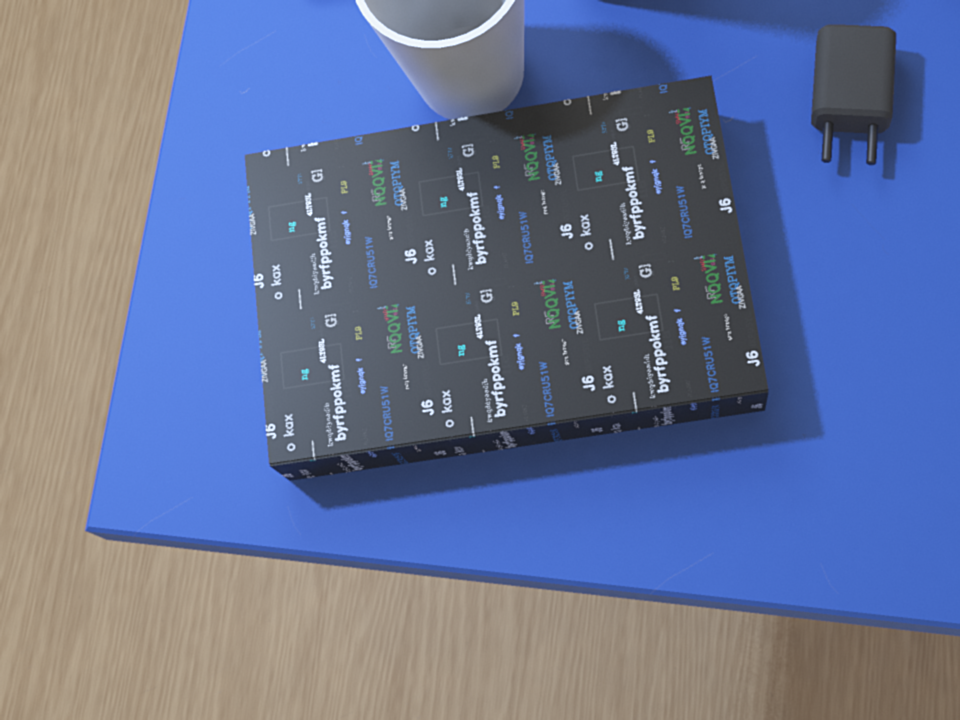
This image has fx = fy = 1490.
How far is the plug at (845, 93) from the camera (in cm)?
63.3
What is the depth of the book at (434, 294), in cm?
62.9
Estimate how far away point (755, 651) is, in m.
1.38
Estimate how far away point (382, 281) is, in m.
0.64
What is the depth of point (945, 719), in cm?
134.1
